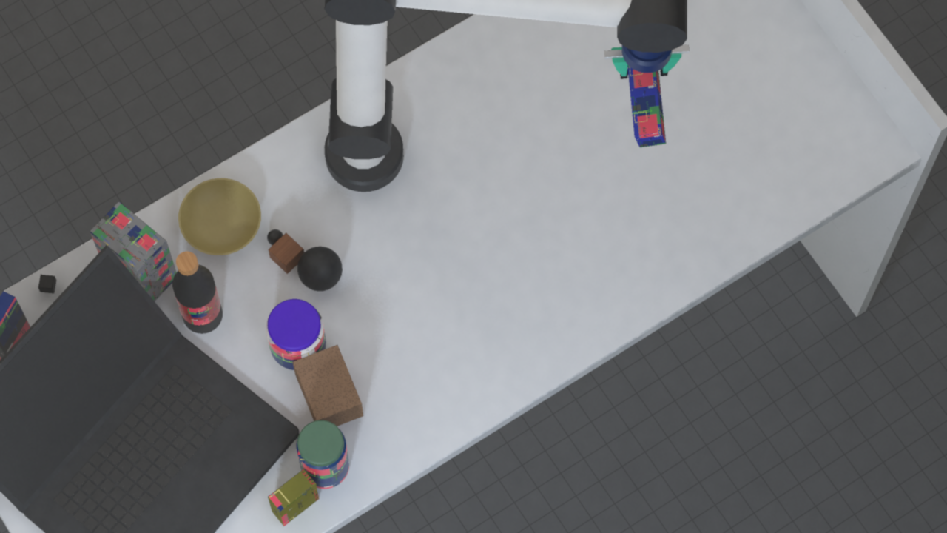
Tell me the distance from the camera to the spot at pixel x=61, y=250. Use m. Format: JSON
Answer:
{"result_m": 4.56}
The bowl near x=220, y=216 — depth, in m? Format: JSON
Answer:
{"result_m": 3.81}
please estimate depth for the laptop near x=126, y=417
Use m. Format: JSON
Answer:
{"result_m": 3.69}
